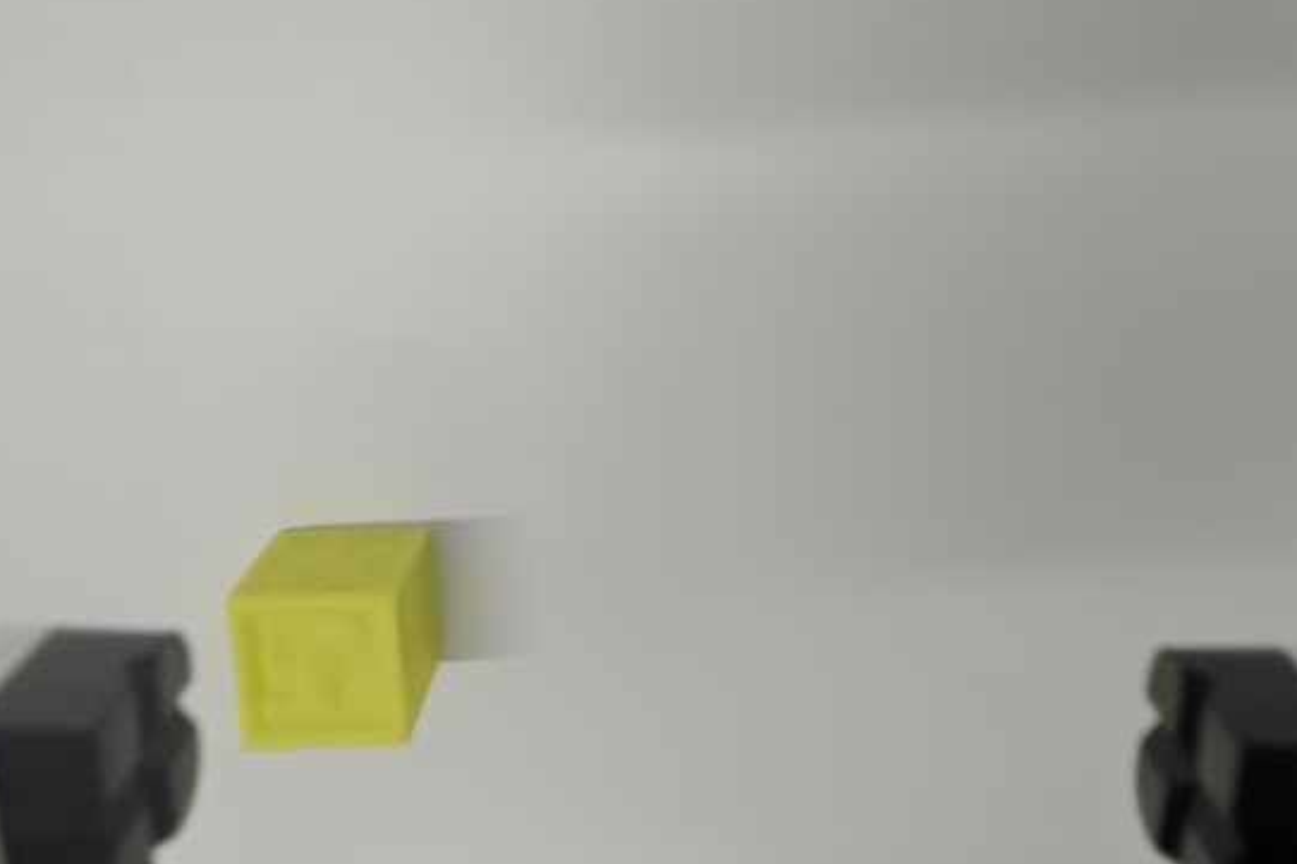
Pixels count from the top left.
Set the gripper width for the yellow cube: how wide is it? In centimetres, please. Probably around 7 centimetres.
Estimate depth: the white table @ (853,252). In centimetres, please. It's roughly 41 centimetres from the lens.
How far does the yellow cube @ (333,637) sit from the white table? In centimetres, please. Around 21 centimetres, point to point.
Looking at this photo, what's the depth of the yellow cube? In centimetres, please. I'd say 39 centimetres.
